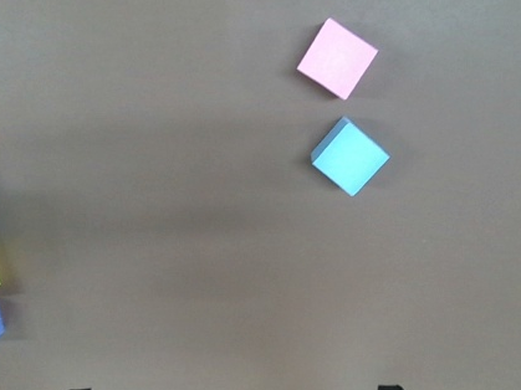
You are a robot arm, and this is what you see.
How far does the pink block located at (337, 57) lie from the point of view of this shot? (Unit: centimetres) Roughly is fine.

50 centimetres or so.

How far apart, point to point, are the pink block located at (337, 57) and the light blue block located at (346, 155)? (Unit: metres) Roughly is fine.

Just about 0.10 metres.

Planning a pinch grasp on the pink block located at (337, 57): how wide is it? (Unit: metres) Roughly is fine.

Roughly 0.06 metres.

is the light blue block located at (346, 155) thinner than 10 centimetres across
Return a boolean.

True

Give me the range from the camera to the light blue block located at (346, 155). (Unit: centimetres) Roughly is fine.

About 53 centimetres.

